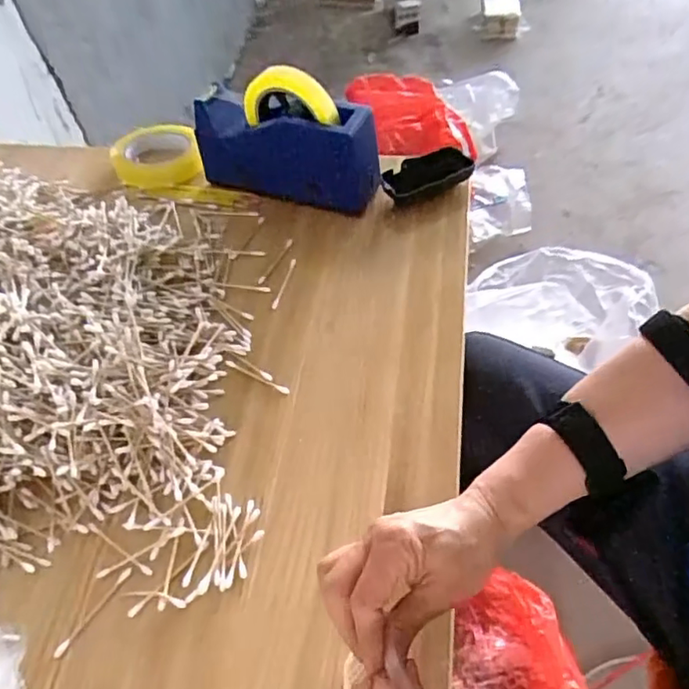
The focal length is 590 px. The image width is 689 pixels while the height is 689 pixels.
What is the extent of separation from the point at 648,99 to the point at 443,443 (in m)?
1.42

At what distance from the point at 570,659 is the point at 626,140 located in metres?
1.27

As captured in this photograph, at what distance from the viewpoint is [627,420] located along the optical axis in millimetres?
362

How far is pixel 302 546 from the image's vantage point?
1.539 feet

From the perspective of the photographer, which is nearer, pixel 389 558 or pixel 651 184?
pixel 389 558

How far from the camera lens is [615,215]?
1.43 meters

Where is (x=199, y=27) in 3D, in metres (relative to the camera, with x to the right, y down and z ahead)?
(-0.384, -0.854, 1.741)

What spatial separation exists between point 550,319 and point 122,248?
821 millimetres

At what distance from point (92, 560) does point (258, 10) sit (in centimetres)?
186.6

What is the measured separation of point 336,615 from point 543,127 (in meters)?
1.51

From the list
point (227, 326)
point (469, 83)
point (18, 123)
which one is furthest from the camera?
point (469, 83)

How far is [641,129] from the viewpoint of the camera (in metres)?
1.50

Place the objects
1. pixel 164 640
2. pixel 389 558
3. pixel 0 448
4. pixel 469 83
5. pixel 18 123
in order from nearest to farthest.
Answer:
1. pixel 389 558
2. pixel 164 640
3. pixel 0 448
4. pixel 18 123
5. pixel 469 83

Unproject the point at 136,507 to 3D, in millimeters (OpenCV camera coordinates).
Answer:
(-170, 137, 496)

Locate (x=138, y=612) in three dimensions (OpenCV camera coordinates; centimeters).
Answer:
(-15.4, 20.3, 44.4)

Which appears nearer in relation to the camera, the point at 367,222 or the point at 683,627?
the point at 683,627

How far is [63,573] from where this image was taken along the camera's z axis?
475 millimetres

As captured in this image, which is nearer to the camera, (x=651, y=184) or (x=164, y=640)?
(x=164, y=640)

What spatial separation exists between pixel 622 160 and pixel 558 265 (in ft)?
1.77

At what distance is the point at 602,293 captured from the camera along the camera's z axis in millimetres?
1121

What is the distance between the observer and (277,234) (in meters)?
0.72

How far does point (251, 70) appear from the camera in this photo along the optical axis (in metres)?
2.04

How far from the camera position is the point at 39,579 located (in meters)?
0.47
